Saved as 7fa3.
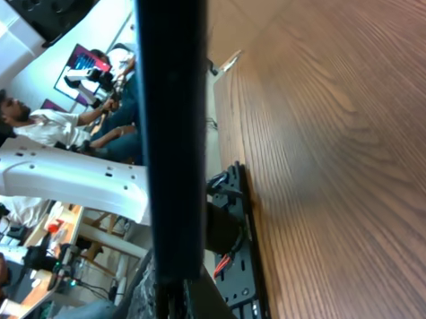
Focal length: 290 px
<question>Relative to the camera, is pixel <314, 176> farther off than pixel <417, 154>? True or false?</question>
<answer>True.</answer>
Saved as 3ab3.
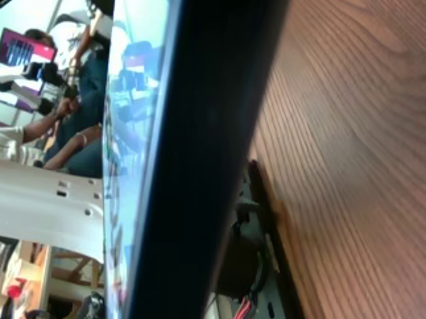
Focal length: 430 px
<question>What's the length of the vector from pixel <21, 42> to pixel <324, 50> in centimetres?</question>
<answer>251</answer>
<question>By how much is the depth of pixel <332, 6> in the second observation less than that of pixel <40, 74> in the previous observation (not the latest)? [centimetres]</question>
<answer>257</answer>
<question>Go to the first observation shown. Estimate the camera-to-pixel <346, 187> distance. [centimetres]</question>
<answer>37</answer>
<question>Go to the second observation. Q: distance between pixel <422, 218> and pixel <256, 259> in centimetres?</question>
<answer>15</answer>
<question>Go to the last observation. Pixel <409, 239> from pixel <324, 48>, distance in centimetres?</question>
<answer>25</answer>
